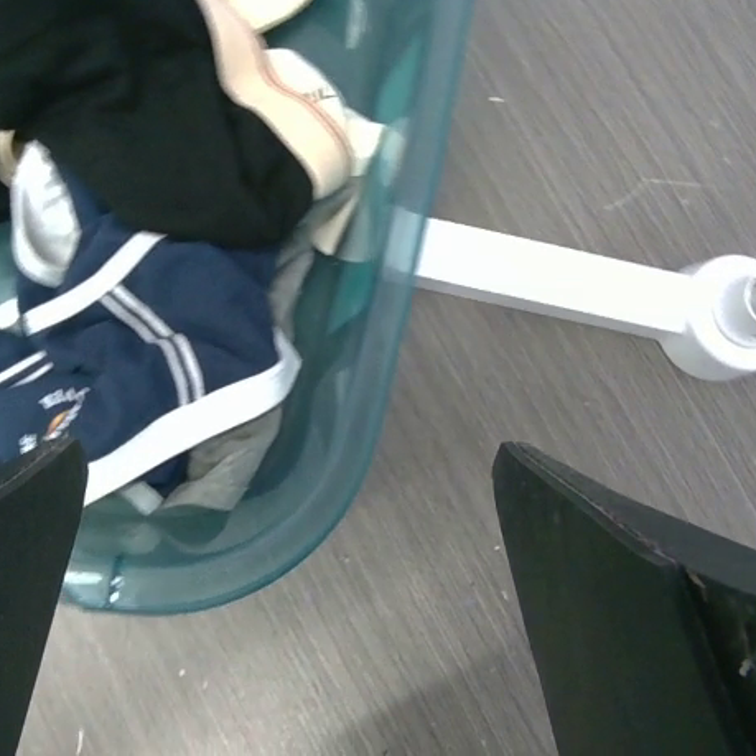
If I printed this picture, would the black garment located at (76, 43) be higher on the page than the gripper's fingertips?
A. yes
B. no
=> A.
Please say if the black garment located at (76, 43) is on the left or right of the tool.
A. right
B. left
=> B.
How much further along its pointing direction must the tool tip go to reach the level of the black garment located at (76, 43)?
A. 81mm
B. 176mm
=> B.
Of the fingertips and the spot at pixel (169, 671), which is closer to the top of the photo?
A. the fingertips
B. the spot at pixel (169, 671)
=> A.
